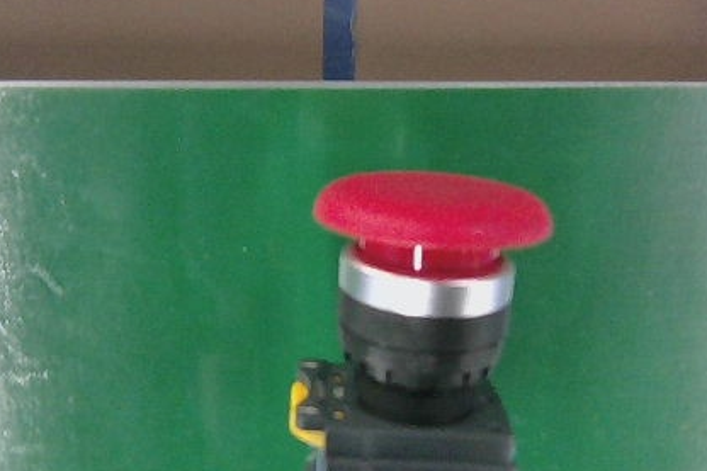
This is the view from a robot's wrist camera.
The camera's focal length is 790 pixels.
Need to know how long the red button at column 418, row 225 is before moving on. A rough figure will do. ~0.04 metres
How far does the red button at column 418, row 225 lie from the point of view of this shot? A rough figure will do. ~0.13 metres
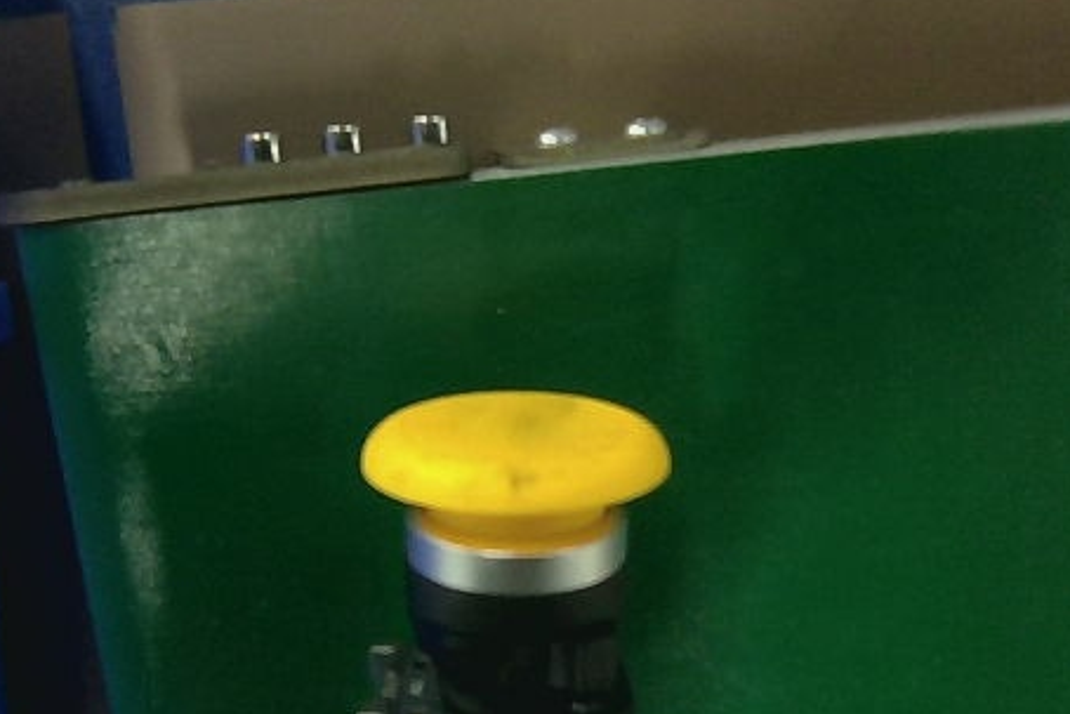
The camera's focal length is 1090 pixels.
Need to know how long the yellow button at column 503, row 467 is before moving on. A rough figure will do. ~0.04 metres
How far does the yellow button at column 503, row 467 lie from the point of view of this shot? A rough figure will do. ~0.14 metres
